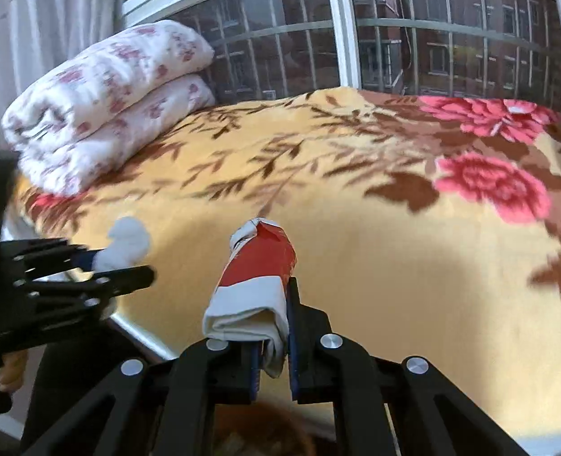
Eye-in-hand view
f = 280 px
**Distance of pixel (x=45, y=214) from the lens? Use millimetres. Number only.**
423

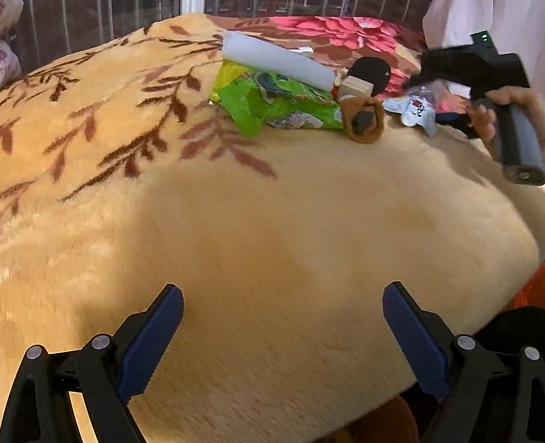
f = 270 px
**Distance of pixel (x=275, y=271) from the lens? Use millimetres. Number only.**
136

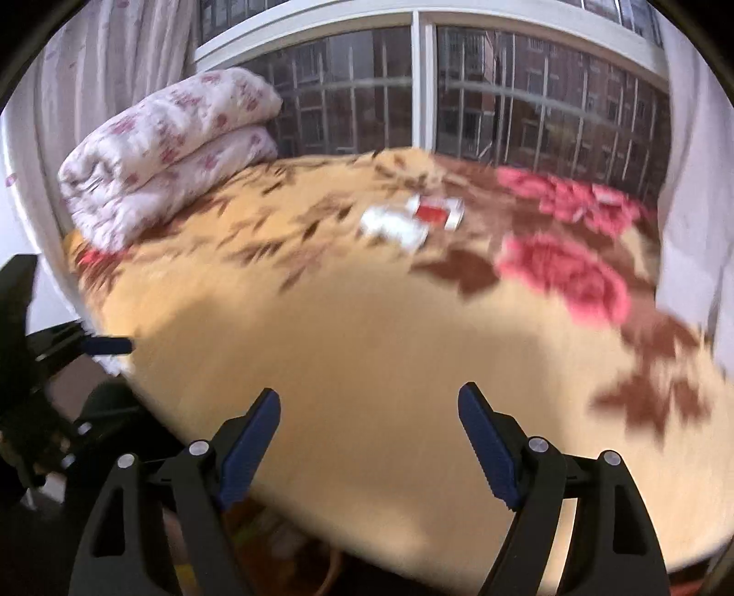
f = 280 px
**Distance of pixel (x=344, y=200) from the lens? Use millimetres. Number only.**
450

